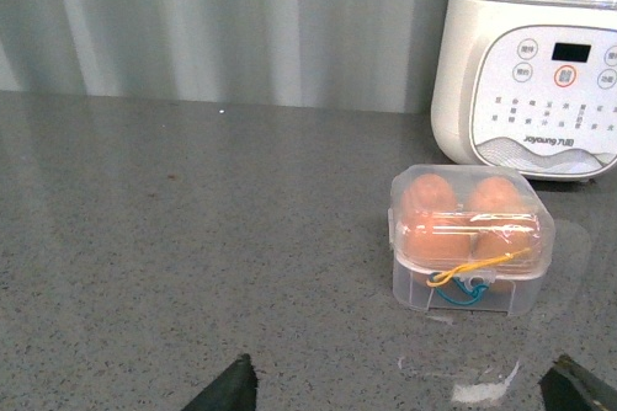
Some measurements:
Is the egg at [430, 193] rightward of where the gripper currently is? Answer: Yes
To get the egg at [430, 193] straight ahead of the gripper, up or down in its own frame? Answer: The gripper should go down.
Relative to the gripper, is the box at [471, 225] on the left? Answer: No
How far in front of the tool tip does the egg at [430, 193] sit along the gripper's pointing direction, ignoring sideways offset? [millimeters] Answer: Approx. 227 millimeters.
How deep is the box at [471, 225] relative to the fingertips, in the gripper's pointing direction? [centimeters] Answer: Around 18.9 centimeters forward.
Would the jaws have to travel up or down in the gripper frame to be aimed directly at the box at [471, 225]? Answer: Move down.
